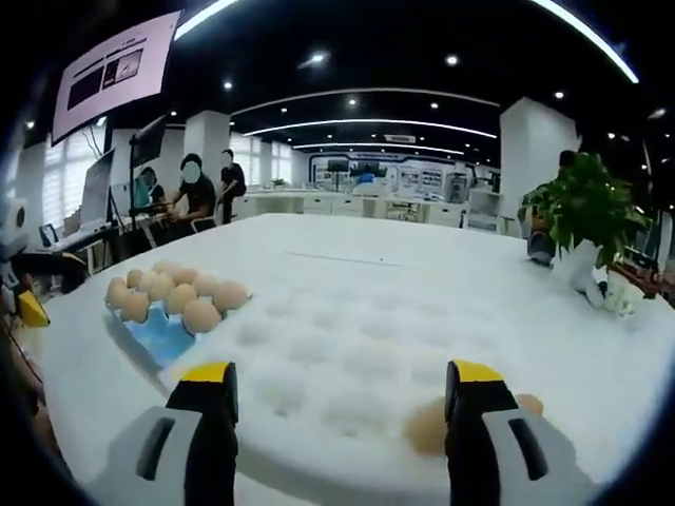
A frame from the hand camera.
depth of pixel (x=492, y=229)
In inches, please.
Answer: about 89.9 in
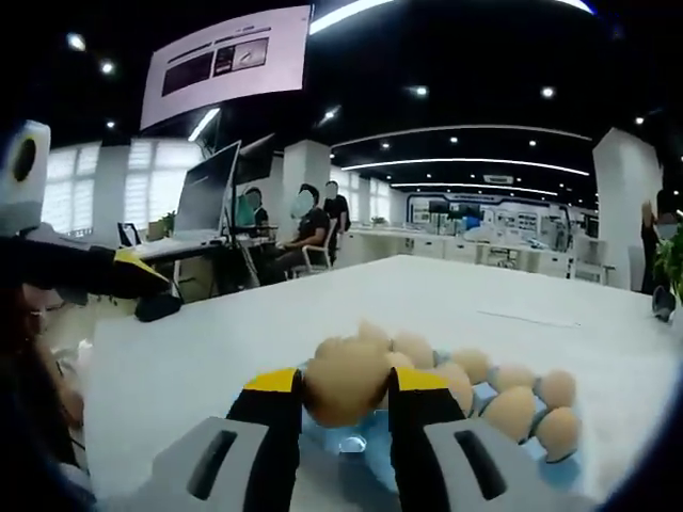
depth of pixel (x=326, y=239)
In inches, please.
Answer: about 86.7 in
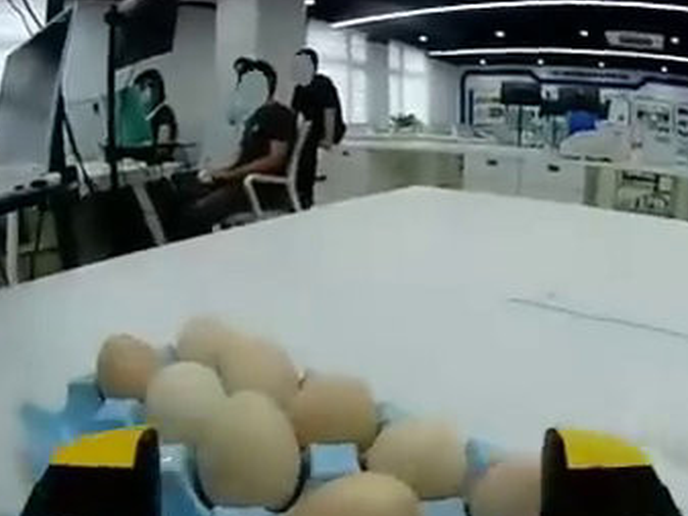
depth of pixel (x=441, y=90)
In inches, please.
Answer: about 220.6 in
